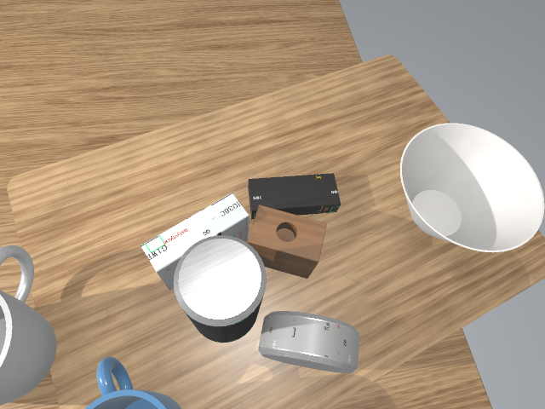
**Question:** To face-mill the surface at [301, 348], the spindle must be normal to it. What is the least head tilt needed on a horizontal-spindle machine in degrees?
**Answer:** 74

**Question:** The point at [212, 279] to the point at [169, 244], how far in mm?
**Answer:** 80

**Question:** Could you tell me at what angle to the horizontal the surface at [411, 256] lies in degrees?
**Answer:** 0

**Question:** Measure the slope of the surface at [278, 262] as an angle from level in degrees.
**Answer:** 90

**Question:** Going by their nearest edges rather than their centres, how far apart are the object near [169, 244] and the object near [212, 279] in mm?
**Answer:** 13

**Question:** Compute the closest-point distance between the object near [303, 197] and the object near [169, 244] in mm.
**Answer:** 18

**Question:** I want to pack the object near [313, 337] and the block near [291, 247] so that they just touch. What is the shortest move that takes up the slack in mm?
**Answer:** 51

